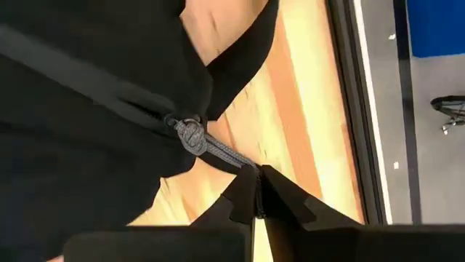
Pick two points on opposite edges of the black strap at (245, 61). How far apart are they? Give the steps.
Real size ≈ 3.8 cm
Opposite edges: (229, 47), (256, 71)
Size in the image = √((256 - 229)² + (71 - 47)²) = 36 px
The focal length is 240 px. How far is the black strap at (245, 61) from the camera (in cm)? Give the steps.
Distance = focal length · real size / size in the image = 240 · 3.8 / 36 = 25.3 cm
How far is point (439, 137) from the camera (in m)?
1.44
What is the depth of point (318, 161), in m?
0.30
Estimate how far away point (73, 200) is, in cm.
22.4
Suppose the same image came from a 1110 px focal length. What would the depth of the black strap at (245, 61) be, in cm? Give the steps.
Distance = focal length · real size / size in the image = 1110 · 3.8 / 36 = 117.2 cm
